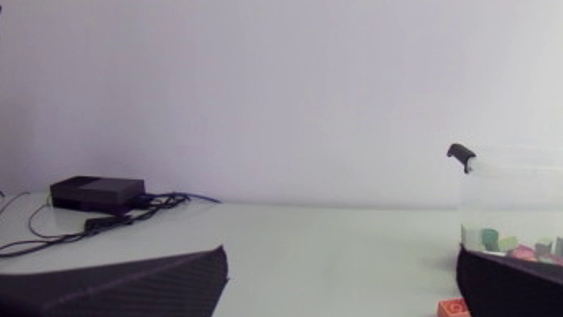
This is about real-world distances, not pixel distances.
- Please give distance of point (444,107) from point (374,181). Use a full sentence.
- A straight line from point (444,107) to point (374,181) would be 22.4 cm long.
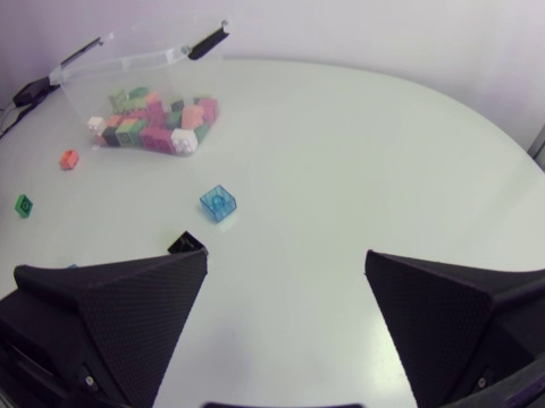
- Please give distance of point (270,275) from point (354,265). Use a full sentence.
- A straight line from point (270,275) to point (354,265) would be 9.3 cm long.
